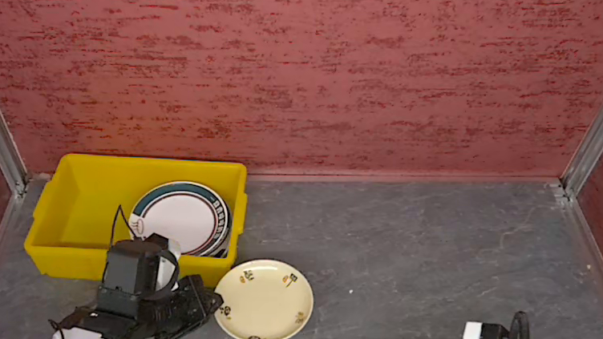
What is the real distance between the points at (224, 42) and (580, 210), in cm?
84.8
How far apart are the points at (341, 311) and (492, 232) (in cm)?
37.3
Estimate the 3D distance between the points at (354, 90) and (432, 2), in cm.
21.0
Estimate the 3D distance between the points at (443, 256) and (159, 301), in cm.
60.9
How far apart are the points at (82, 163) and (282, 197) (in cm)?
41.3
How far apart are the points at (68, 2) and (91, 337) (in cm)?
63.0
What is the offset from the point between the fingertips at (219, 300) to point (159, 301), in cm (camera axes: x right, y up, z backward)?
-6.6, 1.4, 13.0
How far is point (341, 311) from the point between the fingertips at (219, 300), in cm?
25.5
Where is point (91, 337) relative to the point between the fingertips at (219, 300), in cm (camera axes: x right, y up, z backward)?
-11.2, -0.8, 27.1
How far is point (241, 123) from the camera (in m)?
1.17
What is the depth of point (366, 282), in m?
1.08
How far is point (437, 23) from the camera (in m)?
1.00
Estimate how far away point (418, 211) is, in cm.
119.8
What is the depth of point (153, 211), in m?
1.10
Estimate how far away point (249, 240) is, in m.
1.14
